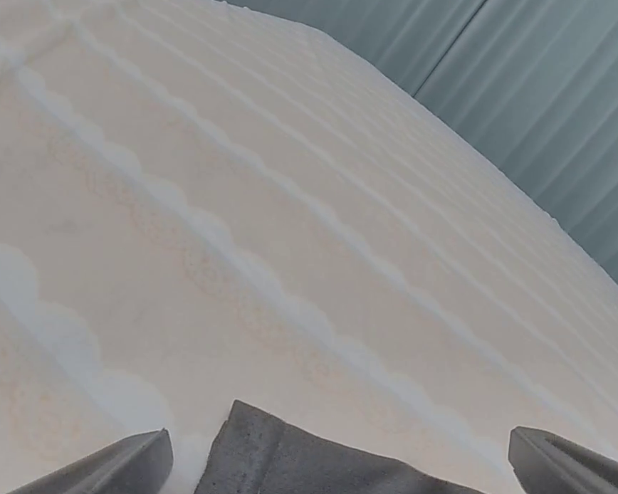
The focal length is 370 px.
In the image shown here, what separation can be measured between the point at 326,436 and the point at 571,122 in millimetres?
1405

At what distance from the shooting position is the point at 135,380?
4.01 inches

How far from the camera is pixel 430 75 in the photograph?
3.970 ft

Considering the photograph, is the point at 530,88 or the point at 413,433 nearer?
the point at 413,433

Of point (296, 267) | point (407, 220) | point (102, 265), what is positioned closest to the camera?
point (102, 265)

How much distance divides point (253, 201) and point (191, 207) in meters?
0.039

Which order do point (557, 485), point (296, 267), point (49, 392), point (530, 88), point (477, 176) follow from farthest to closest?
point (530, 88) → point (477, 176) → point (296, 267) → point (49, 392) → point (557, 485)

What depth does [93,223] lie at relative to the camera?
5.28 inches

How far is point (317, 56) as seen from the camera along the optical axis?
665 mm

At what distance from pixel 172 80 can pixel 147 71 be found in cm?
2.0

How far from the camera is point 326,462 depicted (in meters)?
0.101

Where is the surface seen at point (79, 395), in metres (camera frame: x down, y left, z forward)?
(0.040, 0.064, 0.090)

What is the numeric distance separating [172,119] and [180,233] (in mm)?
101

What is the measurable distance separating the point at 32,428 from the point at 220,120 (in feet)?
0.711

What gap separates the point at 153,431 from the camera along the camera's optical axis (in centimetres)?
9.4

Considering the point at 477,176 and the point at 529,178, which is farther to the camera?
the point at 529,178

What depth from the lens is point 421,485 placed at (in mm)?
110

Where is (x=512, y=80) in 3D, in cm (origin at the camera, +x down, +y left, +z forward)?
(-58.4, -69.3, 110.7)

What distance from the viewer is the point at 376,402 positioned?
0.141 meters

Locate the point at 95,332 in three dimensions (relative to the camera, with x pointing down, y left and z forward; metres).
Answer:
(0.026, 0.067, 0.105)

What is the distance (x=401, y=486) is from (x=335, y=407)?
37 millimetres

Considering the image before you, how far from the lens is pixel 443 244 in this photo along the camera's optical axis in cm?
30.0

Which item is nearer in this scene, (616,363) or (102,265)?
(102,265)
